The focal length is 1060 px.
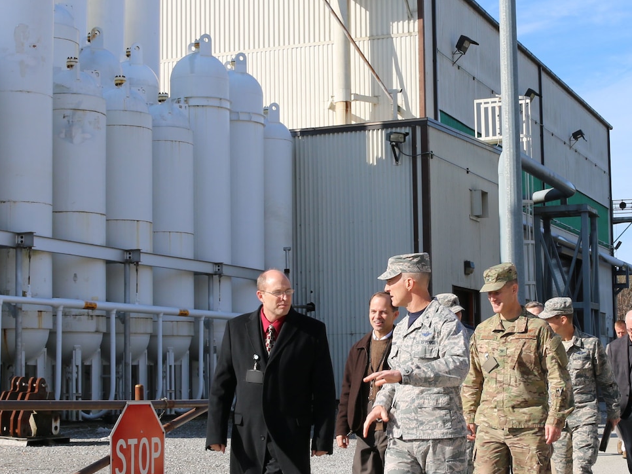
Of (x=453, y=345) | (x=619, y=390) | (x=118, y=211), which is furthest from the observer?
(x=118, y=211)

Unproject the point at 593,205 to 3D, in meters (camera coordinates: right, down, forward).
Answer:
(13.33, -1.53, 50.01)

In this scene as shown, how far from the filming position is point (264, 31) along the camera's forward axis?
110 ft

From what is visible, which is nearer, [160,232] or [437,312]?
[437,312]

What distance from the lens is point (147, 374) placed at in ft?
75.1

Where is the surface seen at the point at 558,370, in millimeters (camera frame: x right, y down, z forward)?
(1550, 851, 6648)

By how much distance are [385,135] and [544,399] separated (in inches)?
809

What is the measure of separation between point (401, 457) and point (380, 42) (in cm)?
2701

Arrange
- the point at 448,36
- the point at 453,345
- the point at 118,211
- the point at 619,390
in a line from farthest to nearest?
the point at 448,36 → the point at 118,211 → the point at 619,390 → the point at 453,345

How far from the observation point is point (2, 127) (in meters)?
20.0

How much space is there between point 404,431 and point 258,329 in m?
1.12

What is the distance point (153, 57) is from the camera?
2674 centimetres

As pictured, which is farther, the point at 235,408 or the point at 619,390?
the point at 619,390

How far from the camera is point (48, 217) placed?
20.2 m

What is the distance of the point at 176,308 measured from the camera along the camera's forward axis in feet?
74.5

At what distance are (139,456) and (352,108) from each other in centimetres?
2470

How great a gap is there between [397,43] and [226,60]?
18.2ft

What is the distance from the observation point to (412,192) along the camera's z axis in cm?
2626

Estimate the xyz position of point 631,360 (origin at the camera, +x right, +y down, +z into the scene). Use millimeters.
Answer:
(3103, 1214, 10193)

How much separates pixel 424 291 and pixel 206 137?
730 inches

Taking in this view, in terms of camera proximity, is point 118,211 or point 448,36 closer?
point 118,211

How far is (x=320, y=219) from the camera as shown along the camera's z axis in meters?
27.6

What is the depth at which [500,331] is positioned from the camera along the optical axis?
700 cm
